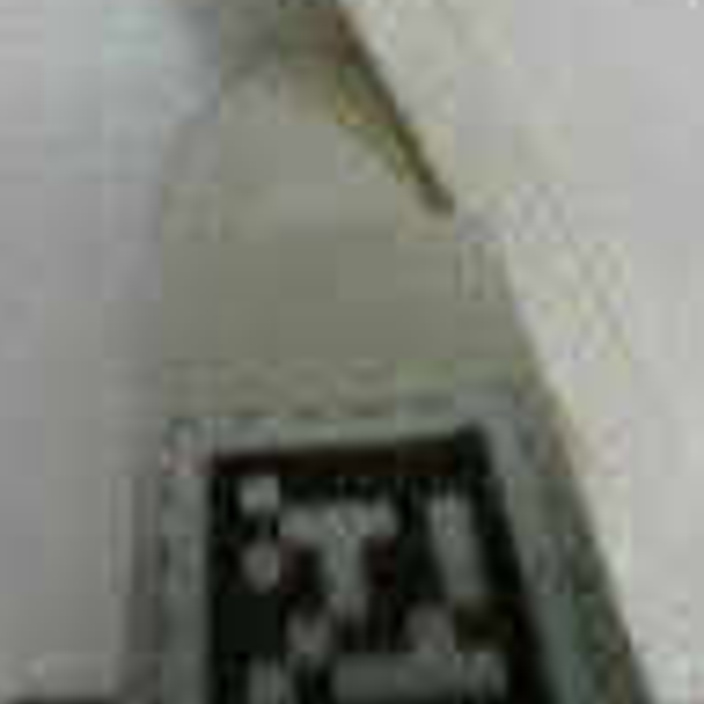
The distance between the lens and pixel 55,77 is 5.0 in.
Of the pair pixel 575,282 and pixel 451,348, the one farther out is pixel 575,282.
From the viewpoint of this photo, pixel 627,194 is 4.4 in away.
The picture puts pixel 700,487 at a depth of 4.7 in.
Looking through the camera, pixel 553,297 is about 4.4 in away.
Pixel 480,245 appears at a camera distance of 4.2 in.
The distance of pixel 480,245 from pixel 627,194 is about 0.6 in.
